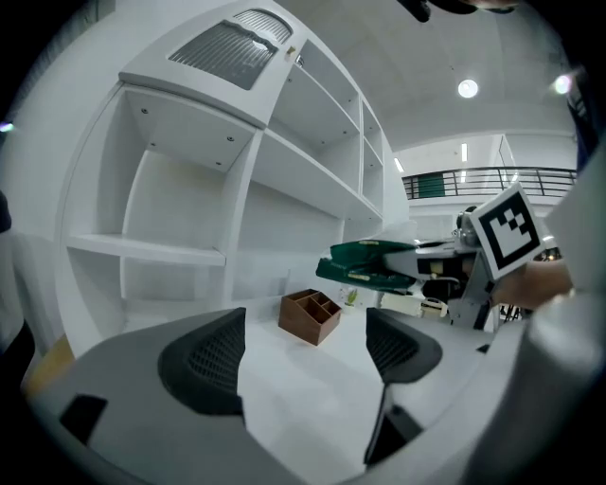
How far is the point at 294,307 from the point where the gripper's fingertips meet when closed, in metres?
0.364

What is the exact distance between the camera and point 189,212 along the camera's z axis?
0.363 meters

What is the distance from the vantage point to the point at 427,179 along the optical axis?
331.3cm

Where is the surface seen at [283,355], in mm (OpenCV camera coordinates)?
(-55, 298, 314)

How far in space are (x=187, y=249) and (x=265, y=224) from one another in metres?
0.353

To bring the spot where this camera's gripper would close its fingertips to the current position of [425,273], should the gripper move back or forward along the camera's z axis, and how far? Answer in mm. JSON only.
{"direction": "forward", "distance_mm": 23}

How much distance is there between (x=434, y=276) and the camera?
126mm

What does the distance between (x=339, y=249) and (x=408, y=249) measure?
0.107m

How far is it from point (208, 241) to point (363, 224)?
2.452ft

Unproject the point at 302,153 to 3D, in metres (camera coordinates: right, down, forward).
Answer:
(-0.005, -0.206, 0.303)

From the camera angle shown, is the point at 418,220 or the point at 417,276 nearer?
the point at 417,276

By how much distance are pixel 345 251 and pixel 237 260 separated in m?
0.400

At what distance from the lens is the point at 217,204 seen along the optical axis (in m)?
0.413

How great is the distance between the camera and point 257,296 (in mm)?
537

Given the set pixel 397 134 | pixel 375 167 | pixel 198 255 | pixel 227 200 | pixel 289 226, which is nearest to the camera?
pixel 198 255

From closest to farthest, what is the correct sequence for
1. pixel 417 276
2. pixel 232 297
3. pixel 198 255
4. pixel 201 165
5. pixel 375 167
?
pixel 417 276, pixel 198 255, pixel 201 165, pixel 232 297, pixel 375 167

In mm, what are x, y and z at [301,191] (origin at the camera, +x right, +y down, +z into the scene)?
(-12, -191, 527)

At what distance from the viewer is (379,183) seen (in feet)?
2.359

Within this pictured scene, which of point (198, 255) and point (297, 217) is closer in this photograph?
point (198, 255)

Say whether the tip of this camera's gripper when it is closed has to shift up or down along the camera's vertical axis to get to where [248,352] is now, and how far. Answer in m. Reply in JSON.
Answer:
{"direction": "down", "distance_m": 0.231}

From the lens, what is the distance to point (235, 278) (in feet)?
1.568

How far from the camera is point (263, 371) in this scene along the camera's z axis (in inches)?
9.72

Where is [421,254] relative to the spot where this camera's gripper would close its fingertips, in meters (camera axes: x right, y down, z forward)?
(0.125, -0.039, 0.026)

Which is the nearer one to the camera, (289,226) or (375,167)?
(289,226)

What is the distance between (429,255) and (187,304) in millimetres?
566

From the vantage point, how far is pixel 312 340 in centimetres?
38.4

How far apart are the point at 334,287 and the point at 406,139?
5.097m
